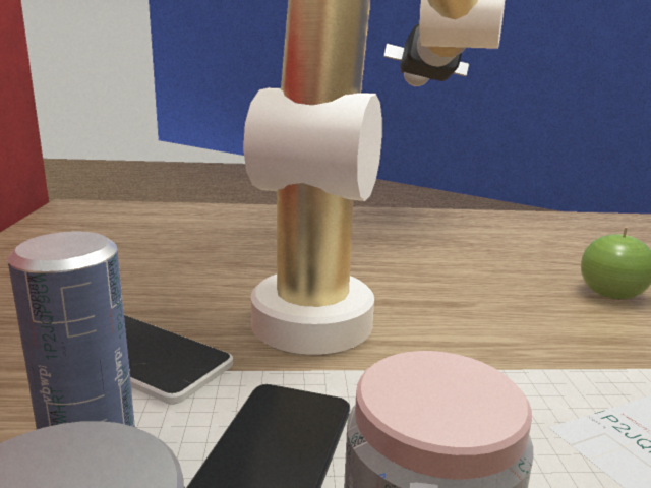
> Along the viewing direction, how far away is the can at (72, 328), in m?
0.292
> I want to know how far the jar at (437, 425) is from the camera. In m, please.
0.227
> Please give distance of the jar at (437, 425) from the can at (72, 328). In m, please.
0.187
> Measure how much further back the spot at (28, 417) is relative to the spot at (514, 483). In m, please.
0.155
